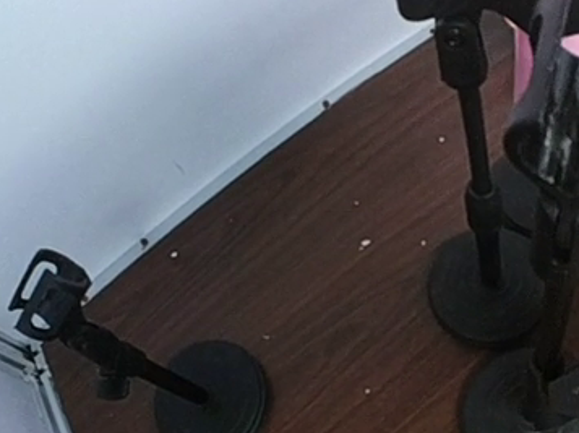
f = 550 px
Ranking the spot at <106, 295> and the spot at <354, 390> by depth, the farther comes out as the spot at <106, 295>.
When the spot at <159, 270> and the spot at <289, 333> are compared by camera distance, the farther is the spot at <159, 270>.
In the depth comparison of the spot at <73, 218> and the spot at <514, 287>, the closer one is the spot at <514, 287>.
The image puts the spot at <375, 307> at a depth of 0.47 m.
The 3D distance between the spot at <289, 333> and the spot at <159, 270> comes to 0.18 m.
